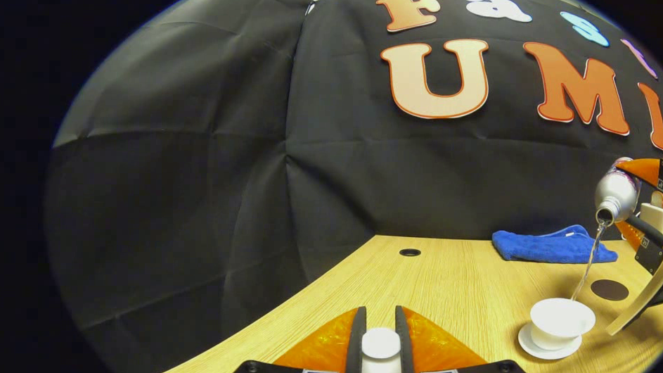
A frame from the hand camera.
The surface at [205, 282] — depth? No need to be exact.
404 millimetres
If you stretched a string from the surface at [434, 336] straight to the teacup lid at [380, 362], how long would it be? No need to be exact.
33 millimetres
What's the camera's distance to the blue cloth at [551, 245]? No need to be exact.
328 millimetres
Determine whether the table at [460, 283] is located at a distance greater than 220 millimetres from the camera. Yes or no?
Yes
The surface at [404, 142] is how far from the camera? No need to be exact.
601 millimetres
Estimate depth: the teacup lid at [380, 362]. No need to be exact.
69 millimetres
